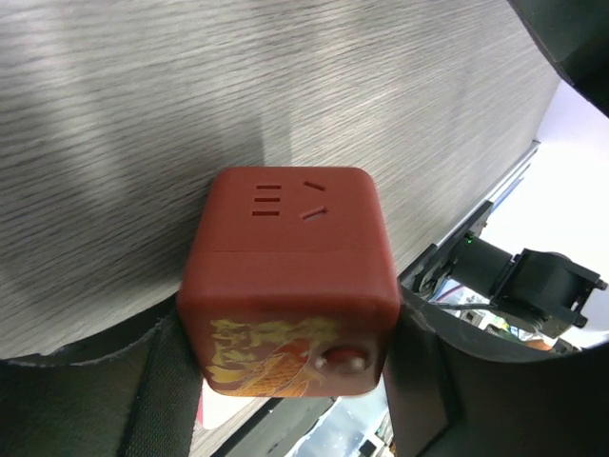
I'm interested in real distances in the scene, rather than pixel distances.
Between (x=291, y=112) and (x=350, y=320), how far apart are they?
86mm

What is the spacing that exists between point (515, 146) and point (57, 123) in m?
0.55

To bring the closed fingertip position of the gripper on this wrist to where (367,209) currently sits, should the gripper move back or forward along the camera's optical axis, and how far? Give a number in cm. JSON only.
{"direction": "back", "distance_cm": 3.5}

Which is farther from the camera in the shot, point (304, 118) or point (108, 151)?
point (304, 118)

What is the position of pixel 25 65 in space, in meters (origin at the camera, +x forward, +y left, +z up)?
(0.076, 0.058, 0.034)

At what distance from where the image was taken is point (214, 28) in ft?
0.34

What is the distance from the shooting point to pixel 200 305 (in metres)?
0.09

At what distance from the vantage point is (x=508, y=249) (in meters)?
0.78

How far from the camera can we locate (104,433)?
0.212 ft

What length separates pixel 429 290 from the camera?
45.6cm

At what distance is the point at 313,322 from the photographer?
0.308ft

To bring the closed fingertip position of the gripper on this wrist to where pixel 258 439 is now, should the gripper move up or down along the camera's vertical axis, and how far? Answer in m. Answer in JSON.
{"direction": "down", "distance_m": 0.142}

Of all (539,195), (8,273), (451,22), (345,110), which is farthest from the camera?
(539,195)

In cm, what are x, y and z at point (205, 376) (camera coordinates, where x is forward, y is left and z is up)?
(11.3, 3.1, -4.4)

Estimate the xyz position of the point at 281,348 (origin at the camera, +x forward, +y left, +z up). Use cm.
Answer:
(10.2, 0.7, -3.2)

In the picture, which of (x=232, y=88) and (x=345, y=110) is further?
(x=345, y=110)

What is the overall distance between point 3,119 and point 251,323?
0.230 feet

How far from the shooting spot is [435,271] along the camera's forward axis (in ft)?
1.43

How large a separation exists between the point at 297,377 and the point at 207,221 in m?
0.05

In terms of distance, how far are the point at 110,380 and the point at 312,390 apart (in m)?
0.07

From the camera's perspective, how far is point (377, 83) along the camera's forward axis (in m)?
0.18

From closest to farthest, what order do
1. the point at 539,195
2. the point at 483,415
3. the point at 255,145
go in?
the point at 483,415, the point at 255,145, the point at 539,195

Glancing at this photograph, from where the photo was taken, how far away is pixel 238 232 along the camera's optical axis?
4.09 inches

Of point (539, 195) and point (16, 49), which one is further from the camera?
point (539, 195)

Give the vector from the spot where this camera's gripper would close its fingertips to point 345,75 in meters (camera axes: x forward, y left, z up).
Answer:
(0.007, -0.020, 0.083)

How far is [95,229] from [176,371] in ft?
0.15

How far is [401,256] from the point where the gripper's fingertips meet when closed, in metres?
0.21
